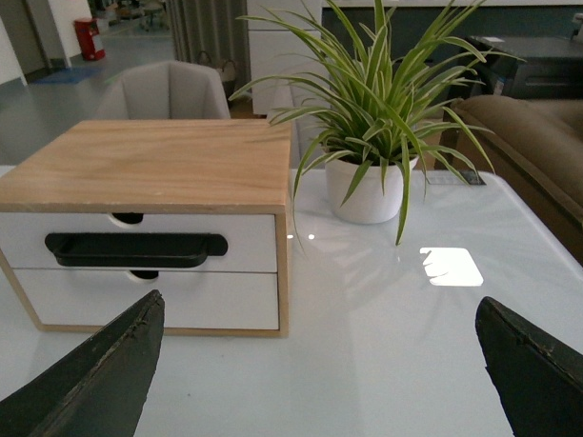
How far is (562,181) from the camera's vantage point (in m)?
1.072

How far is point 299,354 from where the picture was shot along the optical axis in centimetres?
48.8

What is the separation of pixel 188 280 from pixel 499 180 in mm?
792

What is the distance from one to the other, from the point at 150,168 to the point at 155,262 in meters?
0.128

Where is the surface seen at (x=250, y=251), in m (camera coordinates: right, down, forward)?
(-0.046, 0.037, 0.423)

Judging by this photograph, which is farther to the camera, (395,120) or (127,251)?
(395,120)

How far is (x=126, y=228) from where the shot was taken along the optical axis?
41.5 centimetres

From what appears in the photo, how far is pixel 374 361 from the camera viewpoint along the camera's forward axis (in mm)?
482

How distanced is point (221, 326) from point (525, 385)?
44.8cm

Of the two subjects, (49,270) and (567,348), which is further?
(49,270)

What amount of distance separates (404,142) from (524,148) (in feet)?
2.827

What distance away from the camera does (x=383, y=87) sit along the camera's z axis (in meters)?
0.614

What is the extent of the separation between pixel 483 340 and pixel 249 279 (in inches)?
14.35

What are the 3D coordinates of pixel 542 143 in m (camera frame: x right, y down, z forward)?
(0.800, -0.240, 1.205)

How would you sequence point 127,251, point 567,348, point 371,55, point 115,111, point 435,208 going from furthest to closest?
point 115,111
point 435,208
point 371,55
point 127,251
point 567,348

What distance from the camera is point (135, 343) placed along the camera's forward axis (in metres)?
0.081

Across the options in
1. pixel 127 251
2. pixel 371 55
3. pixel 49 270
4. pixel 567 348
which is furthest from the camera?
pixel 371 55

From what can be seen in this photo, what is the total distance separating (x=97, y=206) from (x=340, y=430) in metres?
0.355

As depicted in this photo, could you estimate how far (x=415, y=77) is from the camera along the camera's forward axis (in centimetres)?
61.5

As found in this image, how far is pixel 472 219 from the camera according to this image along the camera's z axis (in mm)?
761

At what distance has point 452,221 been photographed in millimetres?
757

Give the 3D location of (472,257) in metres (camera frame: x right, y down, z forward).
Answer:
(0.317, 0.068, 0.660)

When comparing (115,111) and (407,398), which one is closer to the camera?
(407,398)
